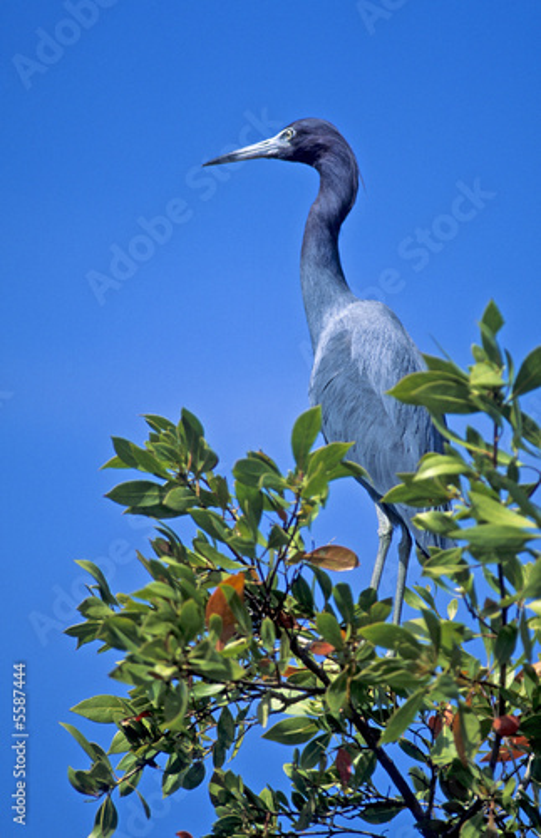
Q1. Depth estimate for the little blue heron @ (355, 341), please. I need it in feet.
A1. 4.0

